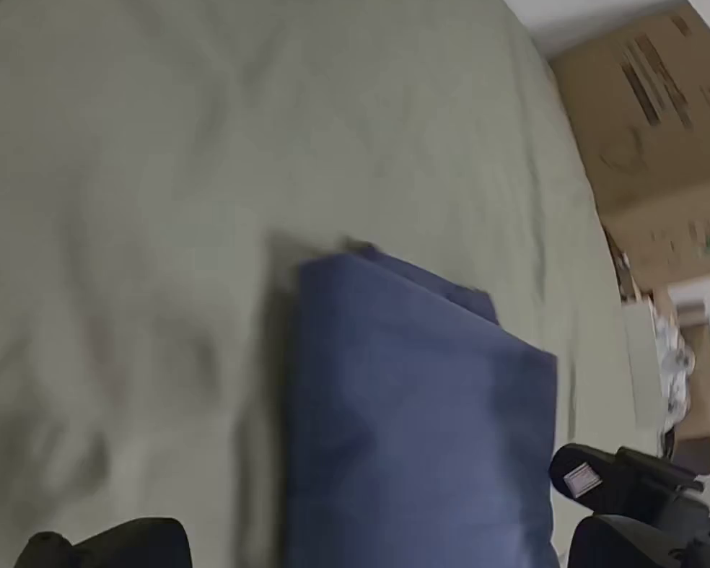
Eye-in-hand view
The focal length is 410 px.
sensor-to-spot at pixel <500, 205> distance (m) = 0.386
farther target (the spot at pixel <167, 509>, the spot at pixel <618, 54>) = spot at pixel <618, 54>
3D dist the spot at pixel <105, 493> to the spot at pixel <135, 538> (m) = 0.053
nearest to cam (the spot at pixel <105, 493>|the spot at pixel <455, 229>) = spot at pixel <105, 493>
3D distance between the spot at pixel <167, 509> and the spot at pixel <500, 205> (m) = 0.373
